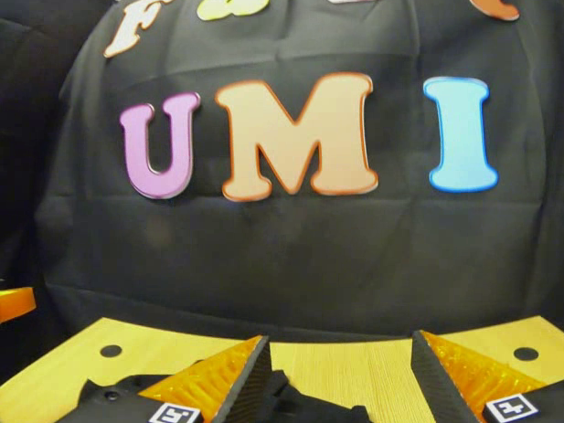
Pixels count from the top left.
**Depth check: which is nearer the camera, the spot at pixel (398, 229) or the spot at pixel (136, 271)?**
the spot at pixel (398, 229)

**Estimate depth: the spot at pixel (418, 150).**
~596 millimetres

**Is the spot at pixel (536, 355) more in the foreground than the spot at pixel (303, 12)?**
yes

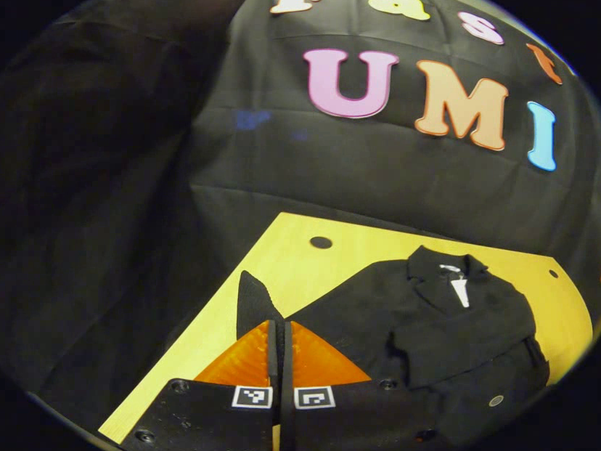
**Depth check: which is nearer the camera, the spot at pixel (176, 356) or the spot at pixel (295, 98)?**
the spot at pixel (176, 356)

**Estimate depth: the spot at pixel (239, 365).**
~85 millimetres

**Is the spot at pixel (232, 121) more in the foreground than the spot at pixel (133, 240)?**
no

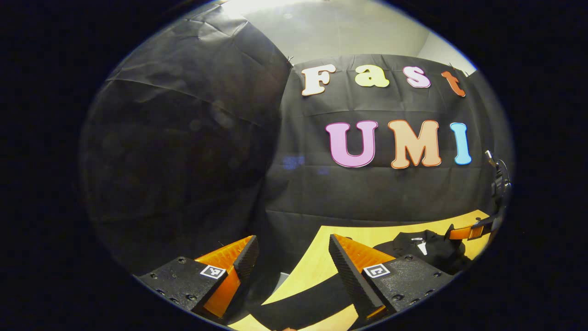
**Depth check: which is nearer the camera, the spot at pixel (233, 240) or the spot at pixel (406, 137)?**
the spot at pixel (233, 240)

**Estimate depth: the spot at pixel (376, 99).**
~678 millimetres

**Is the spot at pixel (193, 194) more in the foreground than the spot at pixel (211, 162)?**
yes

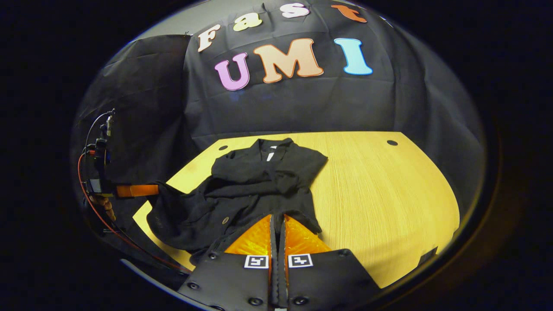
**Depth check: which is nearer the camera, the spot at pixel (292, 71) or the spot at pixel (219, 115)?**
the spot at pixel (292, 71)

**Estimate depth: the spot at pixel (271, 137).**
~736 millimetres

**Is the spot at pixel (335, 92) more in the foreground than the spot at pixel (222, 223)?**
no

